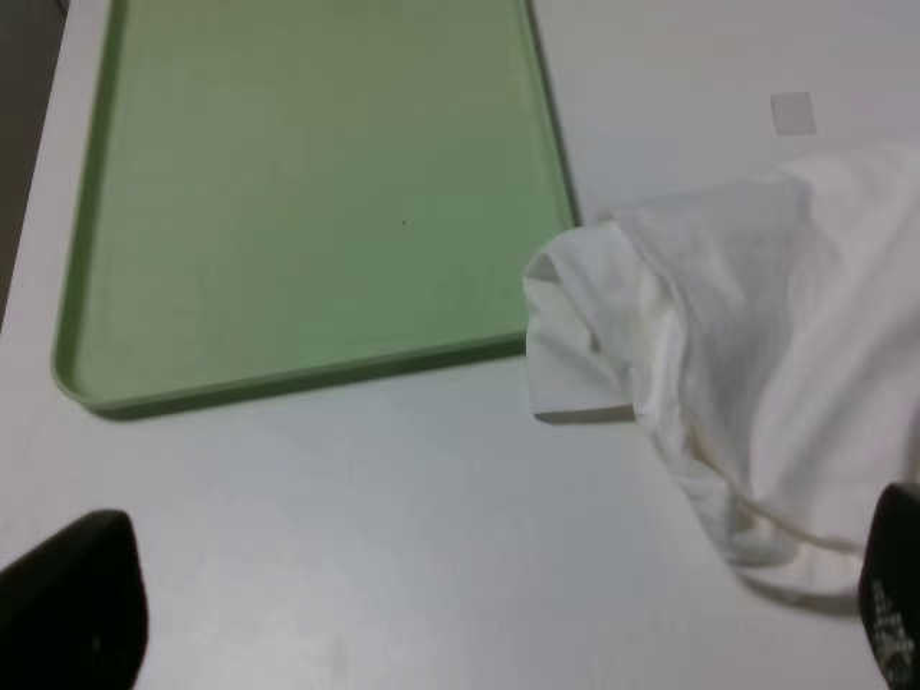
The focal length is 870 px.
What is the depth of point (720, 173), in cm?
37.8
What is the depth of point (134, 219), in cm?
40.0
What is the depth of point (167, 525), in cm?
33.4
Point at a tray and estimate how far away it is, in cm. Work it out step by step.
Location: (318, 189)
Edges: (78, 209), (575, 209)
Size in pixels = 575 - 78 = 497 px
Actual size ~ 22.7 cm
Depth = focal length * actual size / size in pixels = 870 * 22.7 / 497 = 39.7 cm
